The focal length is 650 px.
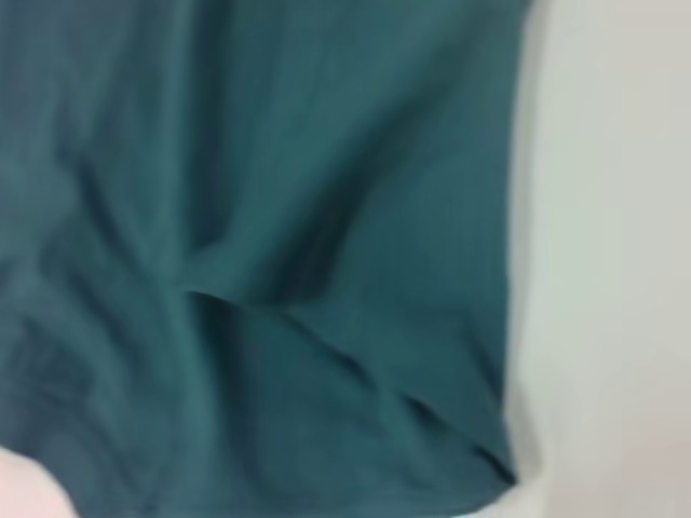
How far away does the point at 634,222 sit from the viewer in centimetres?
24.5

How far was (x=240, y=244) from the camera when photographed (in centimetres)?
27.5

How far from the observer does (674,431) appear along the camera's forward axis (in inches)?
8.94

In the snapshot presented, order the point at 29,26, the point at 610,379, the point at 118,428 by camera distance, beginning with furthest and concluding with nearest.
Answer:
the point at 29,26 → the point at 118,428 → the point at 610,379

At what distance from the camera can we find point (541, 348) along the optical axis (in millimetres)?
244

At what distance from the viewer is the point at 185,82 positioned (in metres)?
0.309

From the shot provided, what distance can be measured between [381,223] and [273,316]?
0.060m

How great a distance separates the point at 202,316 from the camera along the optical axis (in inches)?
10.99

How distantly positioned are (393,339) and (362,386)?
0.023 metres

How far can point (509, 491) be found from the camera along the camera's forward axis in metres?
0.237

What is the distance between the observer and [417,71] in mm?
272

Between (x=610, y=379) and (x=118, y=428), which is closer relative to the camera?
(x=610, y=379)

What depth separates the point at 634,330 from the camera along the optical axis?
0.776 ft

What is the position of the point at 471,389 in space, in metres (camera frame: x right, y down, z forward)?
(0.044, 0.048, 0.244)

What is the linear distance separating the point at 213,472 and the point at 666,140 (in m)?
0.219

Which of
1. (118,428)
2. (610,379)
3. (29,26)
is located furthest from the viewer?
(29,26)

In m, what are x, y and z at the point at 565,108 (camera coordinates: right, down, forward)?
(0.084, -0.060, 0.261)

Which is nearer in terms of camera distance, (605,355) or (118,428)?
(605,355)

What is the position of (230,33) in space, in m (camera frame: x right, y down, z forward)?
(-0.057, -0.107, 0.310)

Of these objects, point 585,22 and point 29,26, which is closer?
point 585,22

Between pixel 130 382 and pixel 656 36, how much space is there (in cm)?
25.9

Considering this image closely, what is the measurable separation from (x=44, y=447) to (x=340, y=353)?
0.141m

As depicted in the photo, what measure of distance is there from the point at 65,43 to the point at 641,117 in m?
0.275
